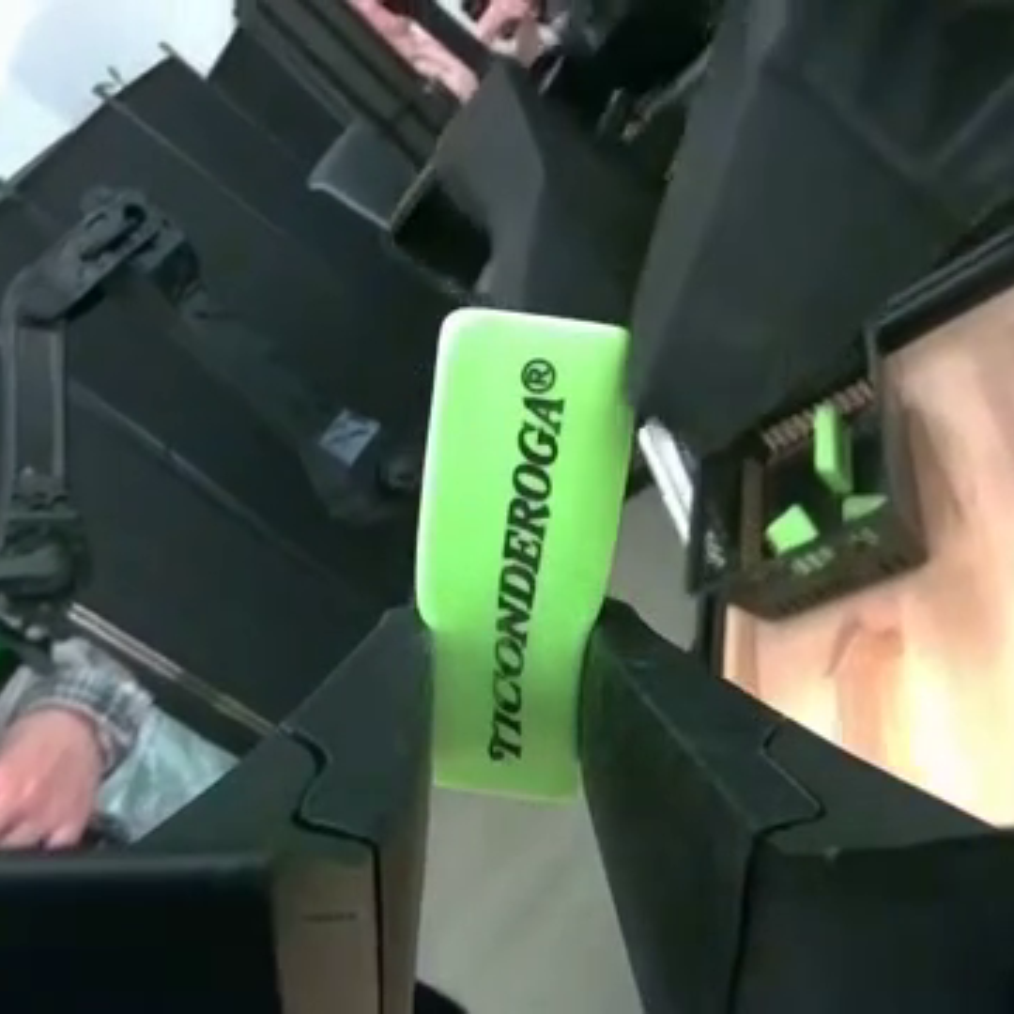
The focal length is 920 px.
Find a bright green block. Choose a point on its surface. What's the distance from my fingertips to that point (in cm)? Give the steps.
Where the fingertips would meet: pixel (519, 658), depth ≈ 10.9 cm
Bright green block: pixel (522, 536), depth ≈ 9.5 cm
Forward = object depth − fingertip depth = 9.5 − 10.9 = -1.4 cm
Right of the fingertips ≈ -0.1 cm
Down from the fingertips ≈ -1.5 cm
Distance = √(forward² + right² + down²) = √((-1.4)² + (-0.1)² + (-1.5)²) = 2.1 cm
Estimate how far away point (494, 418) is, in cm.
9.3
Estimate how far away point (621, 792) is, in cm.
9.4
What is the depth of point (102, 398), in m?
2.615
